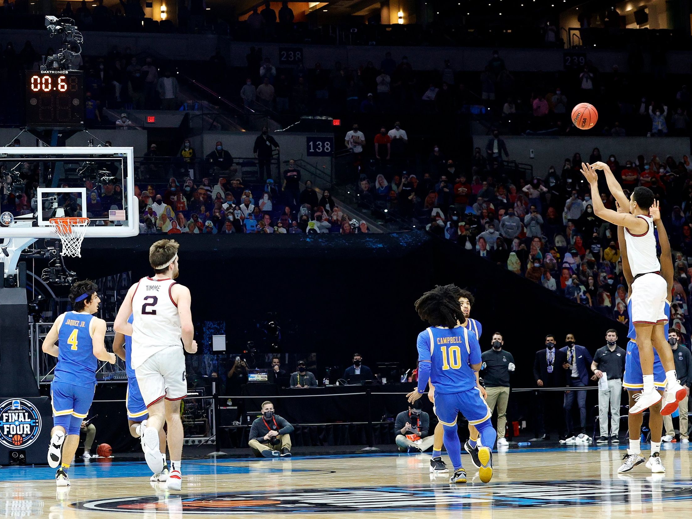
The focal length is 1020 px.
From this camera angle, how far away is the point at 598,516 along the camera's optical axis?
6.14 metres

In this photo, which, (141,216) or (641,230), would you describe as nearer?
(641,230)

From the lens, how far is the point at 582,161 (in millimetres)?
30026

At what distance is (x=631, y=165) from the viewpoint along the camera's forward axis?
97.5 feet

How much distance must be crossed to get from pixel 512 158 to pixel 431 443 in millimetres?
15406

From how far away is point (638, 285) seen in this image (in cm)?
953

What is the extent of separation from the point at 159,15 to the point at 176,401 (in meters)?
30.8

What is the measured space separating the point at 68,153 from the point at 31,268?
238 inches

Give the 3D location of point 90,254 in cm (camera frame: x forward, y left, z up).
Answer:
(2101, 524, 9)

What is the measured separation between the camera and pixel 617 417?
18.9 m

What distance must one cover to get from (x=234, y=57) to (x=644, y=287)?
1044 inches

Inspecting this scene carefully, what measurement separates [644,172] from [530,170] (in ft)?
10.8

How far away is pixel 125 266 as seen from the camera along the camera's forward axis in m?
21.2

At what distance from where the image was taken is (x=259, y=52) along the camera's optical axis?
32560mm

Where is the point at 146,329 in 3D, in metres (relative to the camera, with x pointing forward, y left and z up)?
(8.93, 1.74, -0.61)

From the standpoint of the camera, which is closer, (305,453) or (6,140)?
(305,453)

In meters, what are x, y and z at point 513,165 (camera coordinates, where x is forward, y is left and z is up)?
(30.01, -4.95, 2.77)

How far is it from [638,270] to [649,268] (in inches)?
3.9

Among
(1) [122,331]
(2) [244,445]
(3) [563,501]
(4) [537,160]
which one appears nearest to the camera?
(3) [563,501]

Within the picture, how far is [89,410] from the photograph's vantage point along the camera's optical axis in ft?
58.2

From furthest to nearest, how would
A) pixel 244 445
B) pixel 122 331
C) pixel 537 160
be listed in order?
pixel 537 160, pixel 244 445, pixel 122 331

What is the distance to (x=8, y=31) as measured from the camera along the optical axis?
31.7 metres

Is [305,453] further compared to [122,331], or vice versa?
[305,453]
